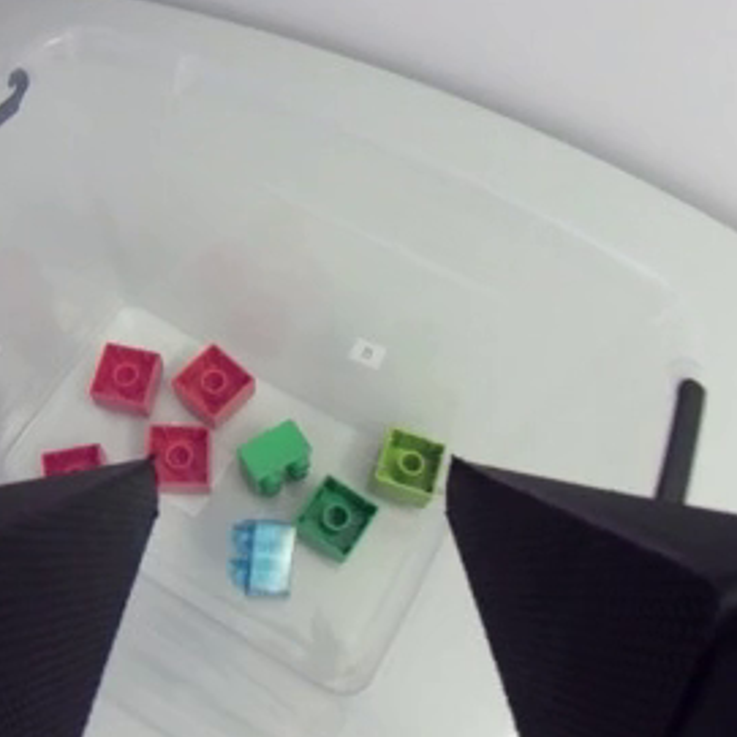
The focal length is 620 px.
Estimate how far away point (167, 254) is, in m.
0.309
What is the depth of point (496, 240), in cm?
20.8
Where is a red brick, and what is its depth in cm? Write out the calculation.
Pixel: (123, 373)
Opposite edges: (116, 412), (135, 346)
Span in the image = √((135 - 116)² + (412 - 346)²) = 69 px
True span ≈ 3.8 cm
Depth = focal length · true span / span in the image = 620 · 3.8 / 69 = 34.1 cm
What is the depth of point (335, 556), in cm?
28.2
